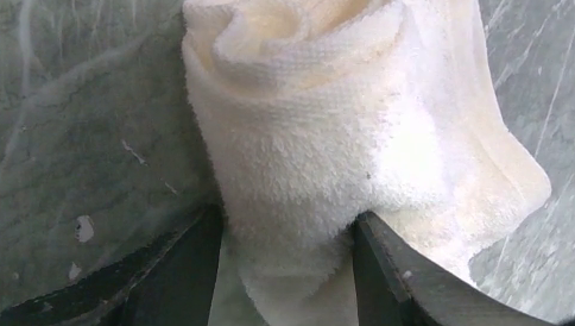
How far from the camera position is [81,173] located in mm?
125

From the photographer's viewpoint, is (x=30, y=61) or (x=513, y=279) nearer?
(x=30, y=61)

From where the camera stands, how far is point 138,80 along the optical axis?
129 mm

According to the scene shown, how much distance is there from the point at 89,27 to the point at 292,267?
8.2 centimetres

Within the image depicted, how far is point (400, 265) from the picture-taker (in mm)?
96

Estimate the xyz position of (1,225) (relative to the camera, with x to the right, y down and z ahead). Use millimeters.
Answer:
(-64, 14, 116)

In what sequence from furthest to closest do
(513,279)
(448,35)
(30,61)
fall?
(513,279), (448,35), (30,61)

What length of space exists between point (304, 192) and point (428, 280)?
4.7cm

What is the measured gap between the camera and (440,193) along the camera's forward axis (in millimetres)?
150

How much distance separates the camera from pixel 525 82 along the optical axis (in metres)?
0.281

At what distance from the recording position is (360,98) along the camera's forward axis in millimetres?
121

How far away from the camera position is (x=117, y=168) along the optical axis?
0.430ft

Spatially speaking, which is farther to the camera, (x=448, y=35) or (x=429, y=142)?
(x=448, y=35)

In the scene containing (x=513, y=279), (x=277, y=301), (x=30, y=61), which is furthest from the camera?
(x=513, y=279)

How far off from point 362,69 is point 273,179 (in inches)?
1.36

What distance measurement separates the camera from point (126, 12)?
0.123 m

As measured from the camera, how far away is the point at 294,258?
0.145m

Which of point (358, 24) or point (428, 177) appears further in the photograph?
point (428, 177)

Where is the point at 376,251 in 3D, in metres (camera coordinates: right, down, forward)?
(0.018, 0.018, 0.106)

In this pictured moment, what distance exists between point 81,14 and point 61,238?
0.053 m

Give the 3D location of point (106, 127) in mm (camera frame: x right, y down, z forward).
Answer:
(-44, -9, 127)

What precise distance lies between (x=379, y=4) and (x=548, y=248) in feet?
1.068

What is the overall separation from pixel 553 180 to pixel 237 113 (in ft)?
0.988
